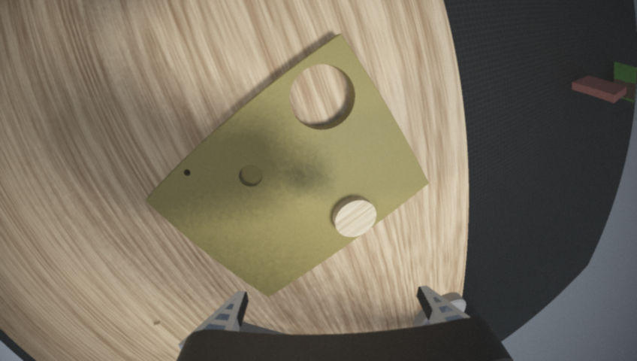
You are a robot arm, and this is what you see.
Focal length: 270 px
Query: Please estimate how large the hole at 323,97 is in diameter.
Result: roughly 48 millimeters
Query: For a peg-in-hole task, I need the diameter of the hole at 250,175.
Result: roughly 18 millimeters
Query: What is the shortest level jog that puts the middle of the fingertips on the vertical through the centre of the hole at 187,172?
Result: roughly 98 millimeters
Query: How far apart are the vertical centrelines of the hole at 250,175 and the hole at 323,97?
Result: roughly 79 millimeters
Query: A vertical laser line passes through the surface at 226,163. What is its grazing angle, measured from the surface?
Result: roughly 90 degrees
